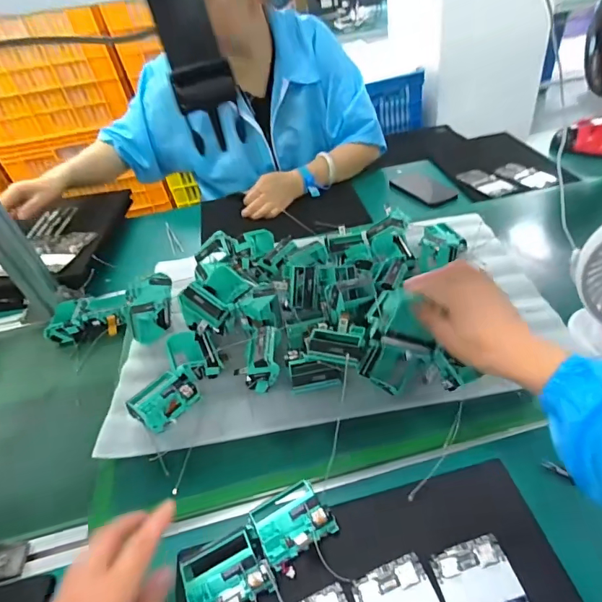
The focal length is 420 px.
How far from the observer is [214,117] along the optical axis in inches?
8.87

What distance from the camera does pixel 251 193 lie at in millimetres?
932

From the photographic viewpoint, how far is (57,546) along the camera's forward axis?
0.47m

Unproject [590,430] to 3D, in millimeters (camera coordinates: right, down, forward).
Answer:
(215, 96, 282)

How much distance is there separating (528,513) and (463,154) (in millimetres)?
1089

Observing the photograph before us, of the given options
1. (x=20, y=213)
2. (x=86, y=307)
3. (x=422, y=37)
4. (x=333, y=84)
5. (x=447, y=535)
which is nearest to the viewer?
(x=447, y=535)

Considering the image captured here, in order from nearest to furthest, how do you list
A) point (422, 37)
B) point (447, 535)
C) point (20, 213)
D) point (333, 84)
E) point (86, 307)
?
point (447, 535) → point (86, 307) → point (20, 213) → point (333, 84) → point (422, 37)

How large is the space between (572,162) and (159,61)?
1018 millimetres

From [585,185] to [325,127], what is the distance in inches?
26.44

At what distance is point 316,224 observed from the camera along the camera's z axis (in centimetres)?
91.2

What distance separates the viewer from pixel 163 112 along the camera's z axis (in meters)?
1.04

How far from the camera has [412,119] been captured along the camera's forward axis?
5.236 ft

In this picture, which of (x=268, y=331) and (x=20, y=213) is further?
(x=20, y=213)

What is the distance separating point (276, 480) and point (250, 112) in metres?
0.81

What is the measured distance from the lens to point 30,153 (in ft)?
4.84

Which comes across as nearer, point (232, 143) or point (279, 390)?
point (279, 390)

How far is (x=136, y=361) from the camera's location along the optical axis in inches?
24.58

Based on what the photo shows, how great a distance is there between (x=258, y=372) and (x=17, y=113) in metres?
1.33

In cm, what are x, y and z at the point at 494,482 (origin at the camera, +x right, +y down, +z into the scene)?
(20.4, 19.2, 40.9)

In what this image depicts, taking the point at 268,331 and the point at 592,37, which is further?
the point at 592,37

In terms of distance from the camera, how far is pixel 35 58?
52.77 inches

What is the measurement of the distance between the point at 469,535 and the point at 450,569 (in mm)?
71

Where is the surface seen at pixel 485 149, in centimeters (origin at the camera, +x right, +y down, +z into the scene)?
(54.1, -43.8, 121.8)
